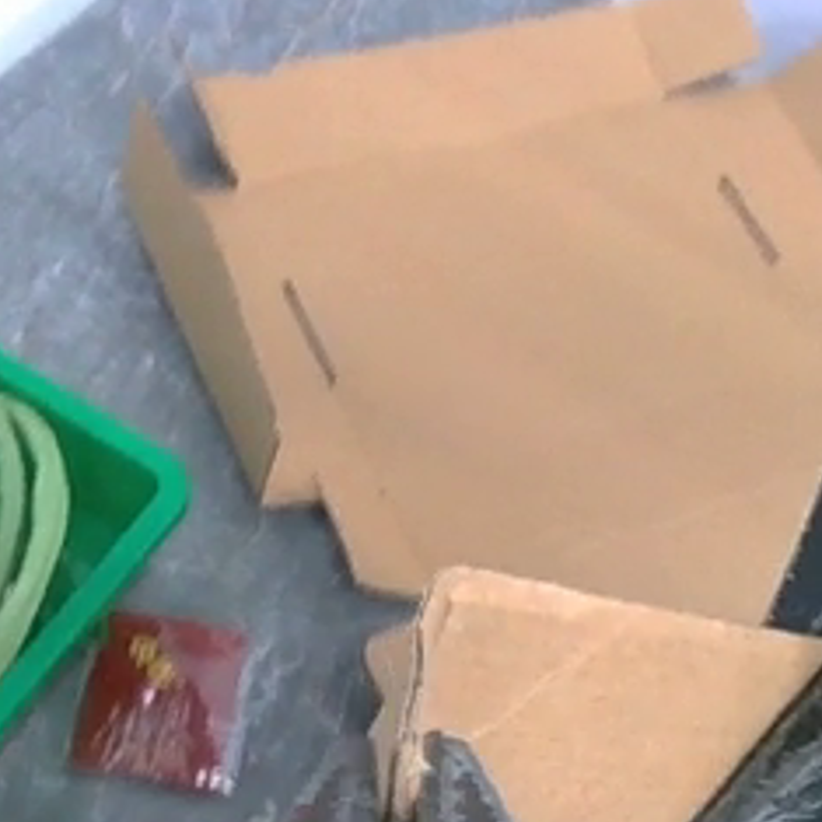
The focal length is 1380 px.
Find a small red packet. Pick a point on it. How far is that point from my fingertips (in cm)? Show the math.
Where the fingertips would meet: pixel (395, 770), depth ≈ 14.9 cm
Small red packet: pixel (159, 718), depth ≈ 54.6 cm
Forward = object depth - fingertip depth = 54.6 - 14.9 = 39.7 cm
Right of the fingertips ≈ -10.0 cm
Down from the fingertips ≈ 3.1 cm
Distance = √(forward² + right² + down²) = √(39.7² + (-10.0)² + 3.1²) = 41.1 cm
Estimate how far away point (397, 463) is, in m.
0.624
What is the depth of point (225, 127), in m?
0.680
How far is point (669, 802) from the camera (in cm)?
22.8
